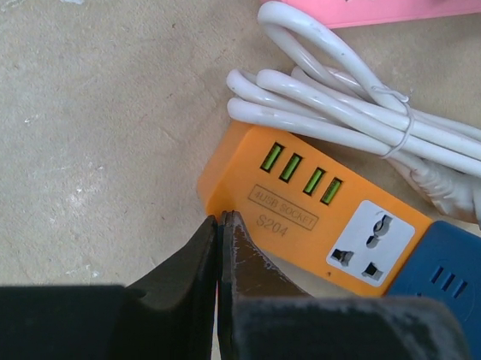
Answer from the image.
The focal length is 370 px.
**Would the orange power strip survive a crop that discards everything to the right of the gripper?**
No.

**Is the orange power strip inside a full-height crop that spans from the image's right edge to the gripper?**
Yes.

